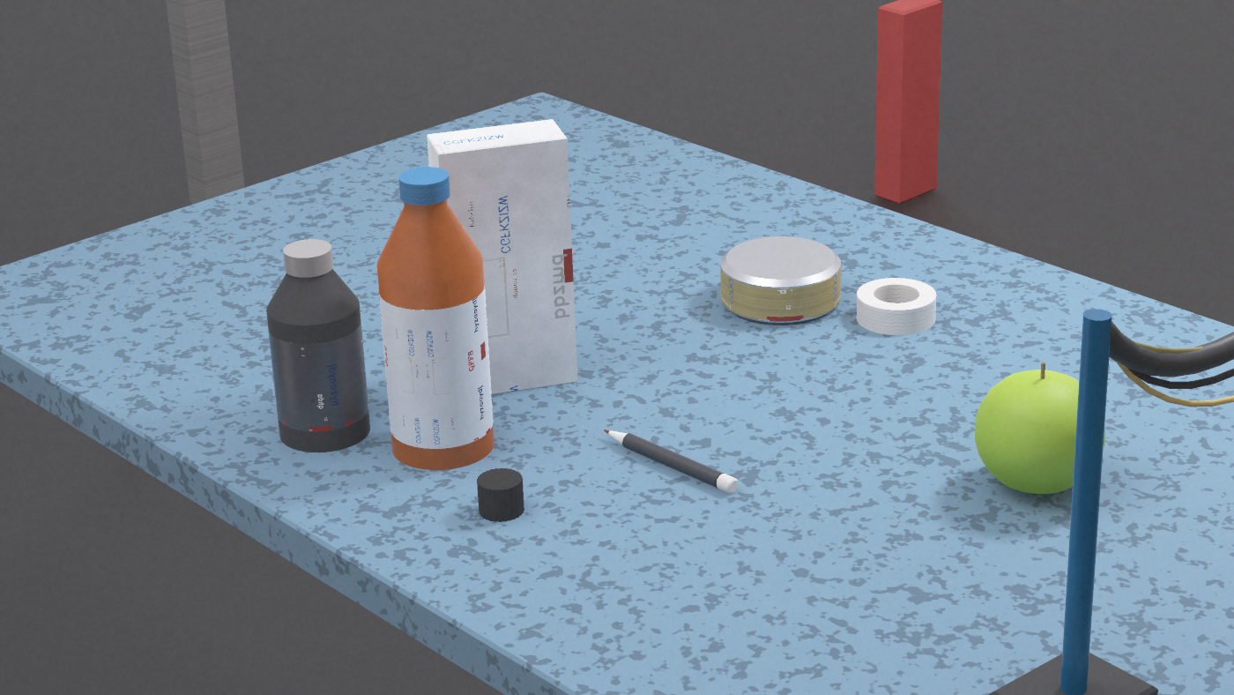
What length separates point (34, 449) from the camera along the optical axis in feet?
9.86

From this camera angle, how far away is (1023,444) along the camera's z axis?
4.371ft

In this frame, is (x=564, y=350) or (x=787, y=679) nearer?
(x=787, y=679)

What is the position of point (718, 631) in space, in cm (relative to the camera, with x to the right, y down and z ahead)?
(5.5, 15.4, 124.4)

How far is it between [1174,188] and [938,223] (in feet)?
1.36

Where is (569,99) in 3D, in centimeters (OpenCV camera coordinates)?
(-8.6, -45.4, 419.5)

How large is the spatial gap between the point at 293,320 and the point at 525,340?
16.7cm

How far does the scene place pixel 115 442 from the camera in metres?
1.51

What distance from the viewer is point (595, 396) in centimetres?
150.7

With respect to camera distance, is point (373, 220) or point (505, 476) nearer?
point (505, 476)

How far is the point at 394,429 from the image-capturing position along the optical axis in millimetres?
1427

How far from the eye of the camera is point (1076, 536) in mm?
1115

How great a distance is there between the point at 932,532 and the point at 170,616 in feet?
4.84

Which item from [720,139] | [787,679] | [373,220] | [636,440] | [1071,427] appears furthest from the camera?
[720,139]

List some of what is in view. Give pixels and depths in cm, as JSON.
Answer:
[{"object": "pen", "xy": [676, 461], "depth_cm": 140.5}]

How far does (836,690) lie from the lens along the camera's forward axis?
119.0cm

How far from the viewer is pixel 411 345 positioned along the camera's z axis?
138.7cm

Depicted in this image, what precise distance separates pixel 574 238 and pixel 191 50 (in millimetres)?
1378
